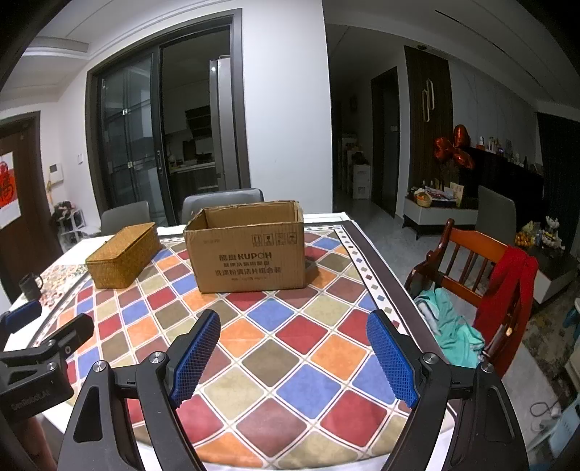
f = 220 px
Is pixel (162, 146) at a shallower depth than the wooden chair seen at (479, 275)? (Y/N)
N
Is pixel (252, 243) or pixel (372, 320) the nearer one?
Pixel (372, 320)
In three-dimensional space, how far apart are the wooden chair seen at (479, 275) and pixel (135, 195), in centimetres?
Around 234.8cm
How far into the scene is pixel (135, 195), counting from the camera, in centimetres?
Around 161.4cm
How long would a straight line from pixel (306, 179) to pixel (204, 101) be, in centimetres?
Around 273.5cm
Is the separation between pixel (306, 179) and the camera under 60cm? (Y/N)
N
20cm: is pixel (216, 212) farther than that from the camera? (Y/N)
Y
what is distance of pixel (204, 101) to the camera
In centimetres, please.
Around 282.5cm
